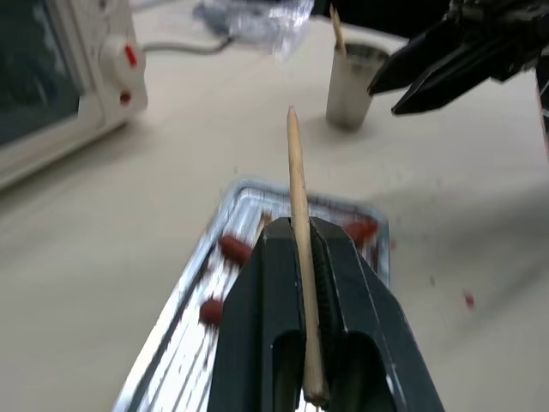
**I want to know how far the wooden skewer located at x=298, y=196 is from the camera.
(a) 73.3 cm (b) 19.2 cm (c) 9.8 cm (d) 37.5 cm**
(c)

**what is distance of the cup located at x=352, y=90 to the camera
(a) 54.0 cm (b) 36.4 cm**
(b)

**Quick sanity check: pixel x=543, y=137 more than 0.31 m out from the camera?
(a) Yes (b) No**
(a)

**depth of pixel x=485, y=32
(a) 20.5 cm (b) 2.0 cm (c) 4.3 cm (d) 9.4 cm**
(a)

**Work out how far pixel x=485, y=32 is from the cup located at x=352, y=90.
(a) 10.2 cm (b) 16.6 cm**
(b)

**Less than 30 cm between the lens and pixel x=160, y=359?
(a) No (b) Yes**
(b)

